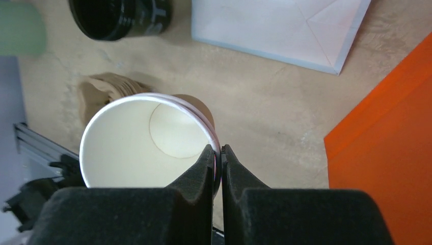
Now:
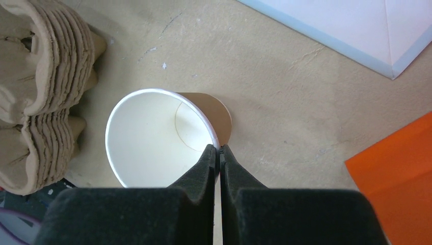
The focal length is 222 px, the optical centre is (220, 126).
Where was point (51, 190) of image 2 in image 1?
hidden
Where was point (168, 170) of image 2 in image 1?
hidden
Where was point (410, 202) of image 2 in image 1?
[345, 154]
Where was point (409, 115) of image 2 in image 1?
[357, 97]
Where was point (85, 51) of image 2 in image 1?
hidden
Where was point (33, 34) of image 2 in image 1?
[110, 97]
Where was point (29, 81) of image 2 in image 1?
hidden
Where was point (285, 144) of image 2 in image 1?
[279, 134]
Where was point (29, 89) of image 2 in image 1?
hidden
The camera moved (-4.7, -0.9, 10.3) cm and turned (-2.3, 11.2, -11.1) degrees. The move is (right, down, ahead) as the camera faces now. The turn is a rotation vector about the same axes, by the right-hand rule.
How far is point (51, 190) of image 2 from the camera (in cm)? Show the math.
In image 1: hidden, so can't triangulate
Depth ≈ 34.4 cm
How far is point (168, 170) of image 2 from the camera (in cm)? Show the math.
In image 1: hidden, so can't triangulate
Depth ≈ 19.6 cm
